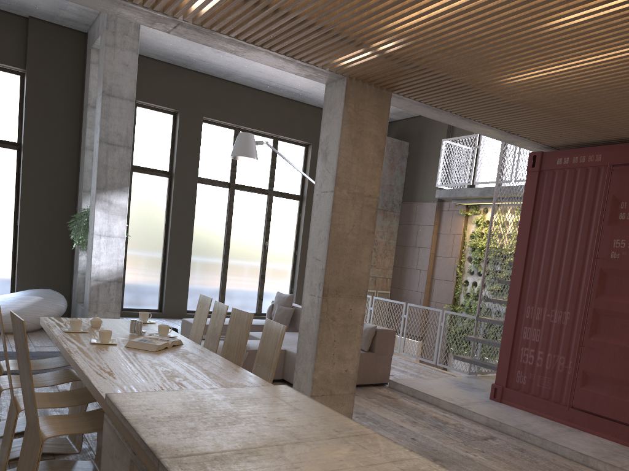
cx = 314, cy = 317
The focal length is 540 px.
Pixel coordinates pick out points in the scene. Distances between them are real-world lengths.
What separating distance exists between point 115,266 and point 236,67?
4702 millimetres

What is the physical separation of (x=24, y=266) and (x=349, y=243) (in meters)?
7.13

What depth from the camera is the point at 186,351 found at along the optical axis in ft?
13.1

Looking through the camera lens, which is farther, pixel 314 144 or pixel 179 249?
pixel 314 144

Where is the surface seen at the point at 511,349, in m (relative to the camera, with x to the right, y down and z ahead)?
(2.44, 0.41, 6.68)

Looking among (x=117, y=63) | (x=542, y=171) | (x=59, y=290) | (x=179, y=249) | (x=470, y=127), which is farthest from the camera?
(x=179, y=249)

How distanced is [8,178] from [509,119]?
27.6ft

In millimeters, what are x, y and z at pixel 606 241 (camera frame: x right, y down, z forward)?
(3098, -792, 5713)

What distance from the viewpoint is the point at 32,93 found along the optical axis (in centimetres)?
923

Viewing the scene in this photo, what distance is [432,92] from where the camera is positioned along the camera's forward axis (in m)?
4.88

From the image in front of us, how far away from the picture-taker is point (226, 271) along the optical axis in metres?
12.2

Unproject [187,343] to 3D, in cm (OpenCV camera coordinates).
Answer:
(-101, 22, 426)

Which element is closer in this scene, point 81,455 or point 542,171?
point 81,455

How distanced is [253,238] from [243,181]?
4.30 feet

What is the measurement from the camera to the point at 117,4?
374 cm

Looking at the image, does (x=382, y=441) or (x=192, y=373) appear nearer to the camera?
(x=382, y=441)

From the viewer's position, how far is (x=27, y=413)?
312 cm

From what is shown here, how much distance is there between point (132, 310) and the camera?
11.2m

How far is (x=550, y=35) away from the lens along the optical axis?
3498 mm

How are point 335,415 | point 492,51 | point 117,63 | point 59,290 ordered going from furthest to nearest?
point 59,290
point 117,63
point 492,51
point 335,415

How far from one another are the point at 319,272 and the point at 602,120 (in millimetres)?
3090

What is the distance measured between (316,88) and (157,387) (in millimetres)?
9845

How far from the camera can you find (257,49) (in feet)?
14.1
